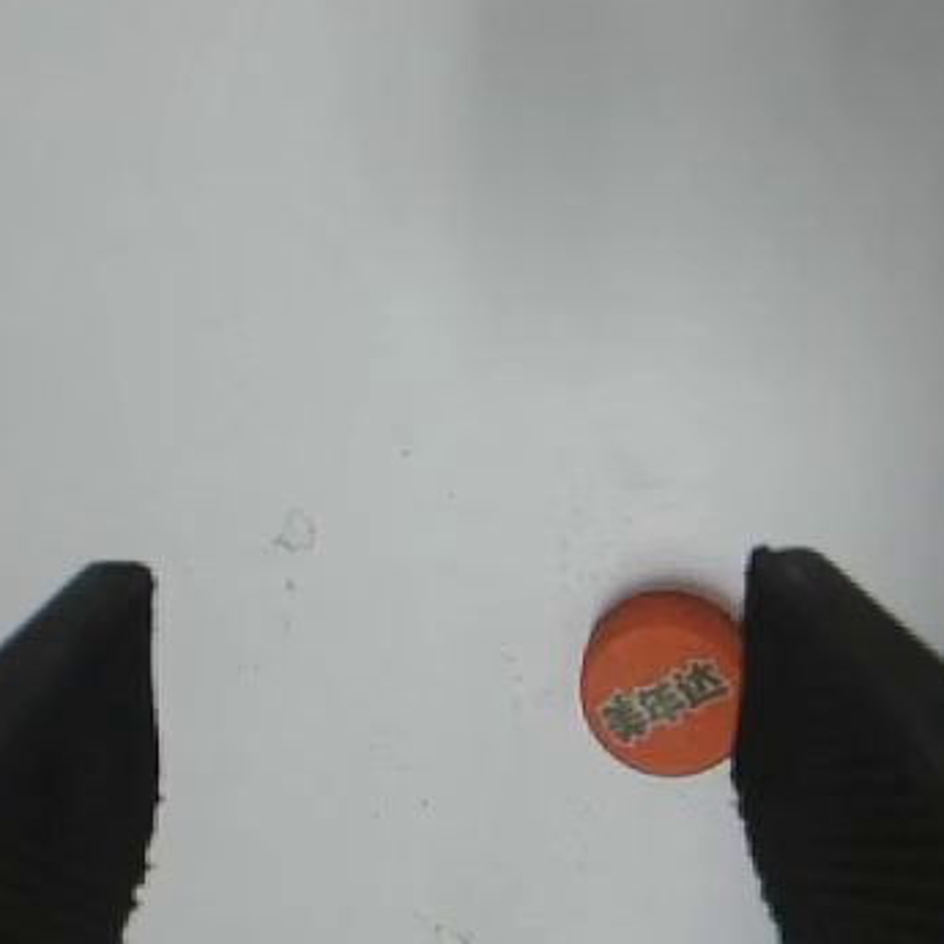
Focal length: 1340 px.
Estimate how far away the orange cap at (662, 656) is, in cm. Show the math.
Real size ≈ 3.1 cm
Edge pixels: (662, 592), (662, 772)
Apparent size = 772 - 592 = 180 px
Distance from the camera = focal length · real size / apparent size = 1340 · 3.1 / 180 = 23.1 cm
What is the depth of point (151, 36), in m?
0.233
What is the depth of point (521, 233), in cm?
22.5
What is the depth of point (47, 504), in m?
0.259
